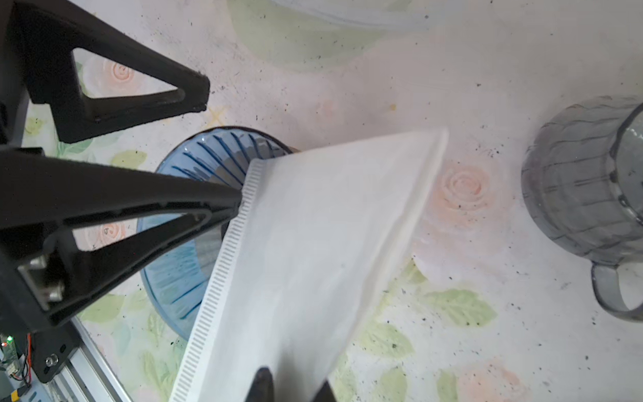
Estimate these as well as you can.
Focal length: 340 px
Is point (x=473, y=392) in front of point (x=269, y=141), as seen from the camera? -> no
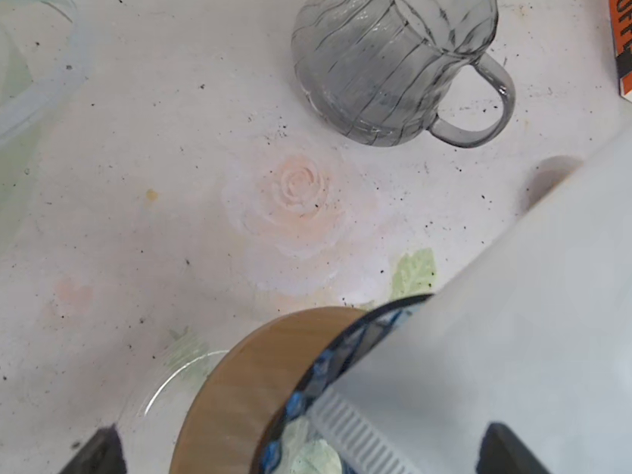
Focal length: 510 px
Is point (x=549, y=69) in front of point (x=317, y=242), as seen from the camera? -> no
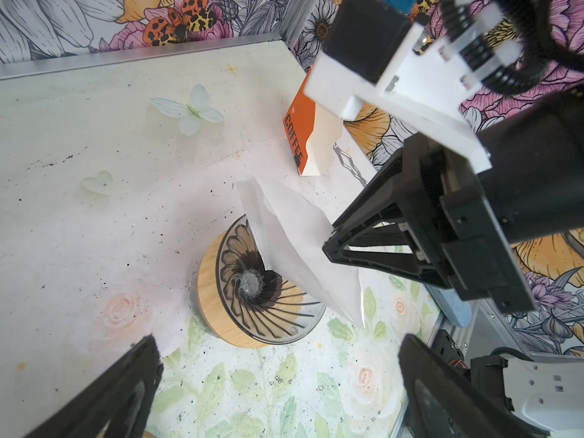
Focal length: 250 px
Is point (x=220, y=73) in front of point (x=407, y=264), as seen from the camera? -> no
